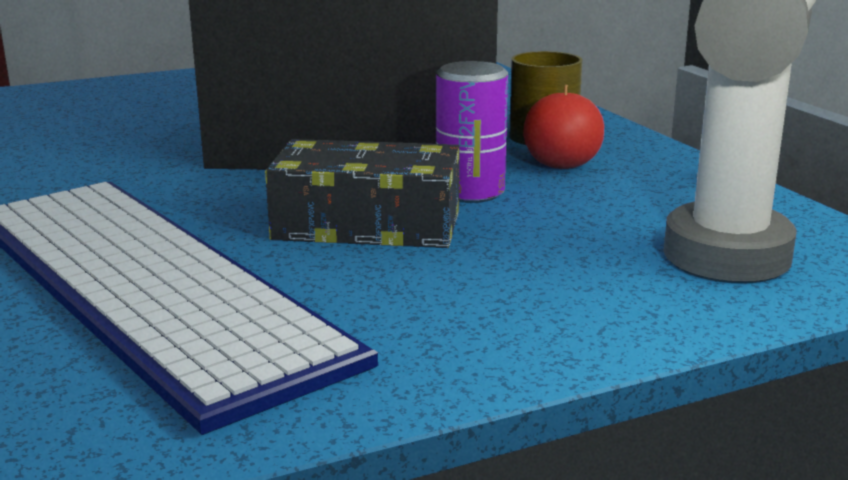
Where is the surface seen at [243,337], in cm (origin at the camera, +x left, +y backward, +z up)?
(12.1, -69.1, -6.5)

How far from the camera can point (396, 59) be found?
3.314 feet

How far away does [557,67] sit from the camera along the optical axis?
1096mm

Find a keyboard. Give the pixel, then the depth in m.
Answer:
[177,306], 0.734 m

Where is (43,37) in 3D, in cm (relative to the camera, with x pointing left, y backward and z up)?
(164.4, -445.2, 87.5)

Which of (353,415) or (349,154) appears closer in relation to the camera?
(353,415)

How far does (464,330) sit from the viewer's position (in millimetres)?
735

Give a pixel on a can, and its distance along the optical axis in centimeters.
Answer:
[474, 125], 93.8 centimeters

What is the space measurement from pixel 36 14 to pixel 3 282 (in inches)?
155.19

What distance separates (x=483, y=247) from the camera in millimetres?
874

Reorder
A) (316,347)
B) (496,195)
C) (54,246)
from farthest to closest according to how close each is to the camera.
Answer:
1. (496,195)
2. (54,246)
3. (316,347)

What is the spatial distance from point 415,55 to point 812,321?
1.502ft

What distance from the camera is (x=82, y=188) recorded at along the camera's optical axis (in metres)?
0.96

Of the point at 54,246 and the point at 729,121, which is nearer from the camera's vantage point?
the point at 729,121

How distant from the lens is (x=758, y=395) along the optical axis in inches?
95.39

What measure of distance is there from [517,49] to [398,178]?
10.808ft

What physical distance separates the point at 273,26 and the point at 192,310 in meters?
0.38

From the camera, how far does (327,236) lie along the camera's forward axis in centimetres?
88.1

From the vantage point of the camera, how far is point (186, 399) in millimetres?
624
